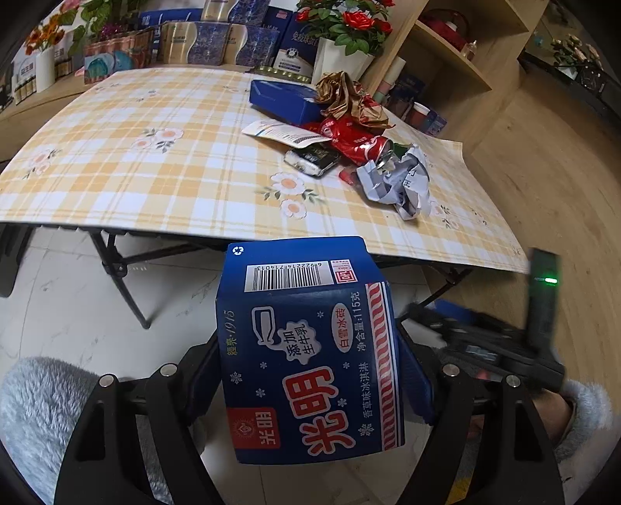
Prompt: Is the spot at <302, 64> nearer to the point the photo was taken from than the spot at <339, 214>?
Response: No

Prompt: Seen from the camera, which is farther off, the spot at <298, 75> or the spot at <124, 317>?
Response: The spot at <298, 75>

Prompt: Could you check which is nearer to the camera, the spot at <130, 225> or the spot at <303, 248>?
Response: The spot at <303, 248>

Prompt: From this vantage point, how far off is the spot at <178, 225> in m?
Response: 0.175 metres

